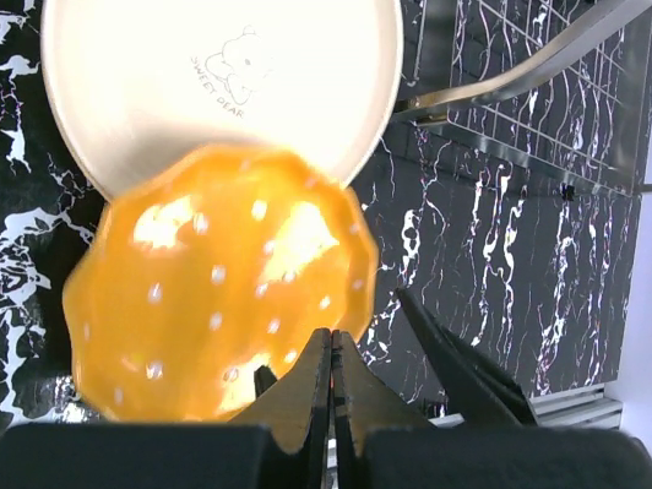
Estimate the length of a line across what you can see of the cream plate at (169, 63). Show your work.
Actual span: about 20.4 cm
Edge pixels: (45, 83), (397, 83)
Apparent span = 397 - 45 = 352 px
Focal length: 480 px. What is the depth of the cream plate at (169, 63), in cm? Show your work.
Distance = focal length * actual span / apparent span = 480 * 20.4 / 352 = 27.8 cm
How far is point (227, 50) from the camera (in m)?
0.286
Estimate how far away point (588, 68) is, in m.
0.624
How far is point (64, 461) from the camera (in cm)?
3.2
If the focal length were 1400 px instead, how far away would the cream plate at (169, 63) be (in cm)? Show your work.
Distance = focal length * actual span / apparent span = 1400 * 20.4 / 352 = 81.1 cm
